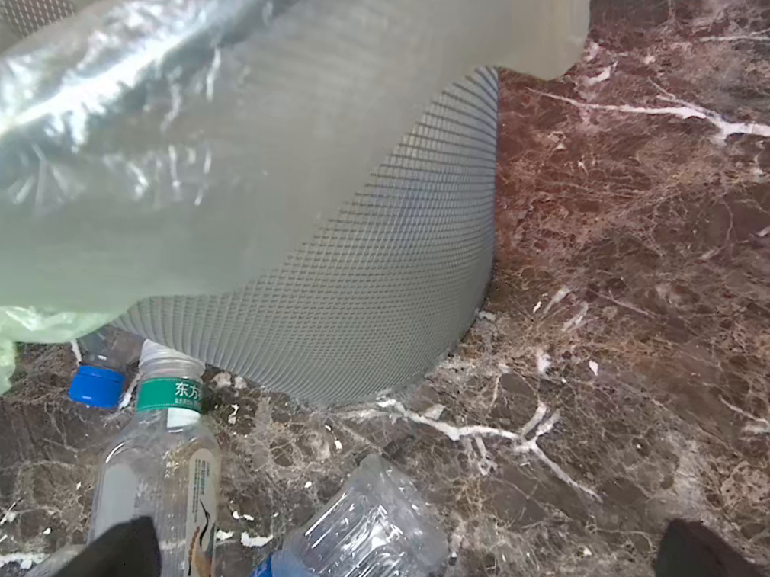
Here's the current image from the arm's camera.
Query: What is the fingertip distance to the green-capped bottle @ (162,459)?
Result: 9.9 in, roughly.
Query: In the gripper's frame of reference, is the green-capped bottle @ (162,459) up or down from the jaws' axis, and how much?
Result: It's 5.7 in down in the gripper's frame.
